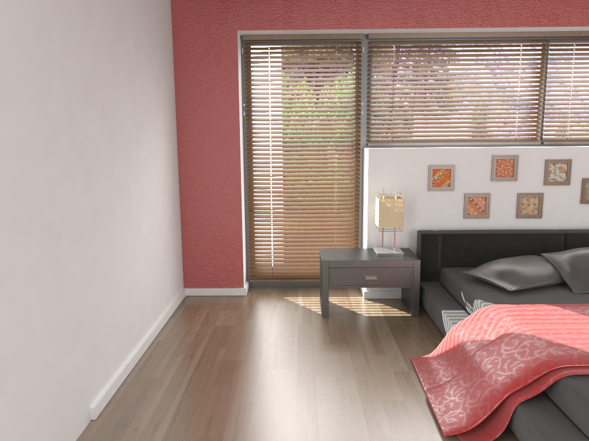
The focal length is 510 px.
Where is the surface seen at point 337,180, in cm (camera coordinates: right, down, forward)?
(36, -34, 431)

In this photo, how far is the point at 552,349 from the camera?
88.2 inches

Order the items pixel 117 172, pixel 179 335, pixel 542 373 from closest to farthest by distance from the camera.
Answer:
1. pixel 542 373
2. pixel 117 172
3. pixel 179 335

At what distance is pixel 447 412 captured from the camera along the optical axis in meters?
2.33

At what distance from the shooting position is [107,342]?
8.43 feet

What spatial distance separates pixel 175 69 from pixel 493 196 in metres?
2.66

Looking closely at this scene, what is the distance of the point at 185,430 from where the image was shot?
2278 millimetres

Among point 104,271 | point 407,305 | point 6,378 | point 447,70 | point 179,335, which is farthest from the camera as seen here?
point 447,70

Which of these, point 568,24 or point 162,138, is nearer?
point 162,138

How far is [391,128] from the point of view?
13.7 feet

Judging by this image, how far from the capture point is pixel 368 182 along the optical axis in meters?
3.97

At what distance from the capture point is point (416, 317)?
3668mm

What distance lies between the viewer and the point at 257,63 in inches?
161

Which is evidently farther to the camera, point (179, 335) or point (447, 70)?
point (447, 70)

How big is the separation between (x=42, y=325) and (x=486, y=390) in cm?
187

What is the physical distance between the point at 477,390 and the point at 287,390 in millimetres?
929

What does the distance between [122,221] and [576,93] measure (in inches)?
143

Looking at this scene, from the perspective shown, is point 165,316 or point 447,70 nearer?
point 165,316

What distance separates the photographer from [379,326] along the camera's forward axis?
3508 mm

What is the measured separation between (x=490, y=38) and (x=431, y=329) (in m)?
2.38

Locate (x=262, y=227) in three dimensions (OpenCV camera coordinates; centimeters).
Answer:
(-27, 6, 434)

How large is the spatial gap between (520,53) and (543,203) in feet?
3.99

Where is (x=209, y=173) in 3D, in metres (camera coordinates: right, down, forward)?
(-0.68, -0.37, 4.08)
